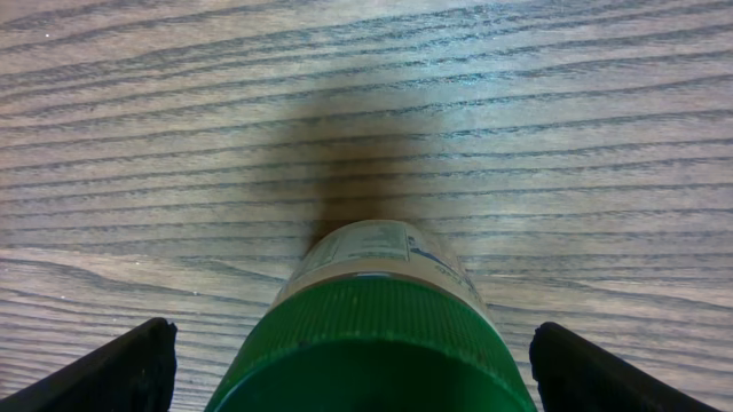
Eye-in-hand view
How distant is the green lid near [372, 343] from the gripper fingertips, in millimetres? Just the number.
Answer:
40
